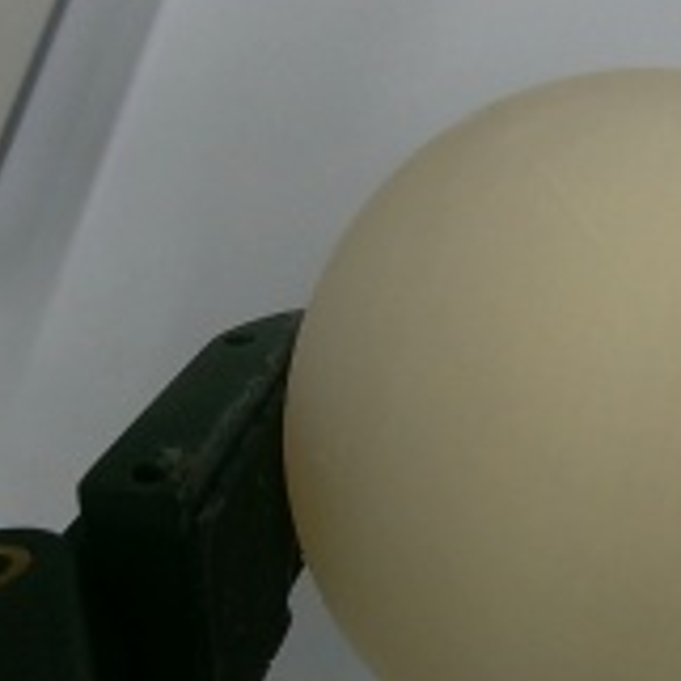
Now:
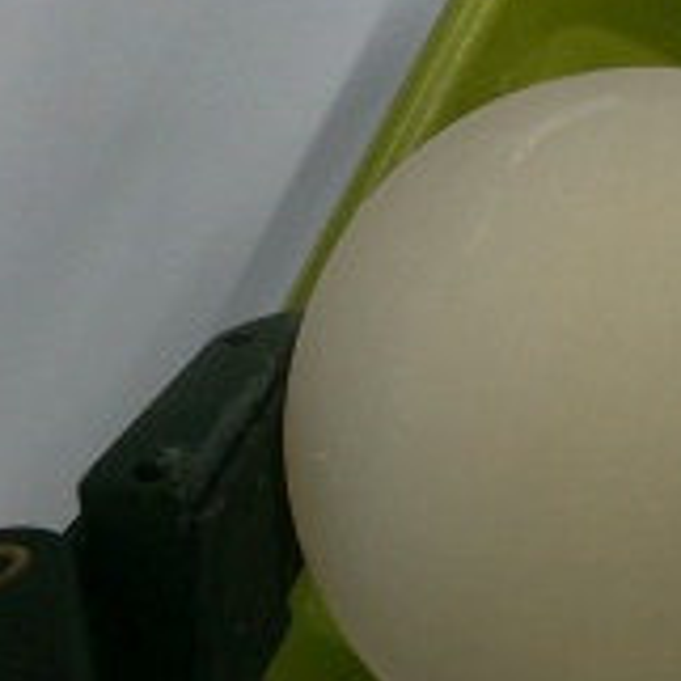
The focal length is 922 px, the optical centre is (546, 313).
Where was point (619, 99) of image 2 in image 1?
moved
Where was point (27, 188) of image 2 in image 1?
out of view
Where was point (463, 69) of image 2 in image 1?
out of view
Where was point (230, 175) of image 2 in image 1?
out of view
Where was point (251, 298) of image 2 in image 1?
out of view
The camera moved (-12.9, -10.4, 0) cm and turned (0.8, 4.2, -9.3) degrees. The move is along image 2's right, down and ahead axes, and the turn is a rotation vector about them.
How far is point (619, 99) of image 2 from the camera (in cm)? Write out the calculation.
Match in image 1: it moved, so can't triangulate
Depth ≈ 7.8 cm
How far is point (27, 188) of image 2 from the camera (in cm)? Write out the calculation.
Match in image 1: out of view, so can't triangulate
Depth ≈ 14.8 cm
